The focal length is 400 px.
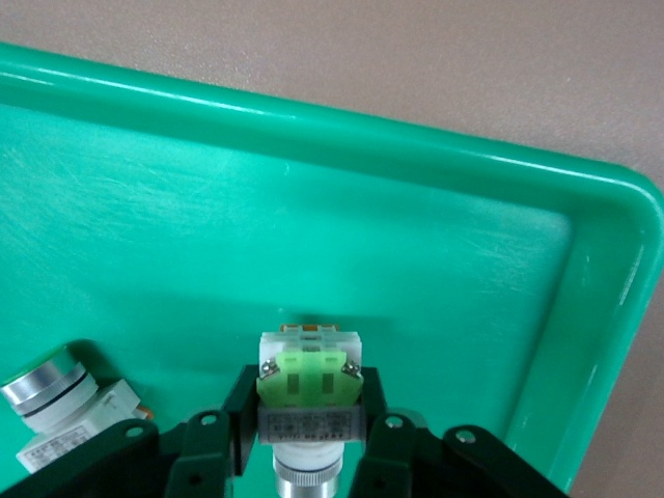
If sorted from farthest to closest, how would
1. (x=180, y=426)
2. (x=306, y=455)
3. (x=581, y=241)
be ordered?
(x=581, y=241) > (x=306, y=455) > (x=180, y=426)

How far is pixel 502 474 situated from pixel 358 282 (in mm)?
94

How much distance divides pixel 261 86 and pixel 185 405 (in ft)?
0.482

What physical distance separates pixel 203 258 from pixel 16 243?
78 millimetres

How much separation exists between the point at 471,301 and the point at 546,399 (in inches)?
2.24

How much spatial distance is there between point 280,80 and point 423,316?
0.115m

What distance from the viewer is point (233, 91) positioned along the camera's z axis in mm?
130

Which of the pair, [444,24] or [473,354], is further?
[473,354]

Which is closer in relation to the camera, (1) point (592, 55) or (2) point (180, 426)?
(2) point (180, 426)

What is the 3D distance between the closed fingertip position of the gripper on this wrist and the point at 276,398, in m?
0.028

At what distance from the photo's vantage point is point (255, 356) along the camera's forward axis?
0.601ft

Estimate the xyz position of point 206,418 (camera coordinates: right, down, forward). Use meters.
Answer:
(-0.038, 0.048, 0.117)

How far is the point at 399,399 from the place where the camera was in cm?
19.1

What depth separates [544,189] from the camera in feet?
0.482

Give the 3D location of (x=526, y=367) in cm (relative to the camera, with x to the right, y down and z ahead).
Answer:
(9.0, 5.4, 18.7)

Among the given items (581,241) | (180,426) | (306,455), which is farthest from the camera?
(581,241)

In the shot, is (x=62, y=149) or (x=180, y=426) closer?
(x=180, y=426)

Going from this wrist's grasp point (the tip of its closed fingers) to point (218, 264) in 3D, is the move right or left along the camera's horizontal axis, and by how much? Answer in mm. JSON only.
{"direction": "left", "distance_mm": 39}

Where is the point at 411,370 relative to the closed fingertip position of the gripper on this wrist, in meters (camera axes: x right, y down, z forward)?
(0.046, -0.008, 0.022)

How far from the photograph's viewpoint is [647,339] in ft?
0.611

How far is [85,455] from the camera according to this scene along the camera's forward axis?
9.8 cm

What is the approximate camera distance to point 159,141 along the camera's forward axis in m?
0.157

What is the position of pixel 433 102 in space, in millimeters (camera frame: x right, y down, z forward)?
(38, -59, 156)

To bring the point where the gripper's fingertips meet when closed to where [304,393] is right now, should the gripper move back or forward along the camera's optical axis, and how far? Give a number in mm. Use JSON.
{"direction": "back", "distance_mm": 23}

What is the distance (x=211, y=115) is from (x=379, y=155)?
59mm

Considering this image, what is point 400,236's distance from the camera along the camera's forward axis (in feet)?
0.554

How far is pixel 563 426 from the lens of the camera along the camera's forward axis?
17.3 cm
